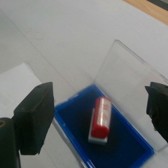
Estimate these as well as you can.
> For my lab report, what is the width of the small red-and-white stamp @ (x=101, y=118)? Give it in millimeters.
22 mm or so.
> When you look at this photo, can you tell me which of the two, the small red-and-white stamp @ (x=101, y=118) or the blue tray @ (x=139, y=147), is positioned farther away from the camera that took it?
Probably the blue tray.
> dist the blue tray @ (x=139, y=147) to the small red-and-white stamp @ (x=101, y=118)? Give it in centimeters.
8 cm
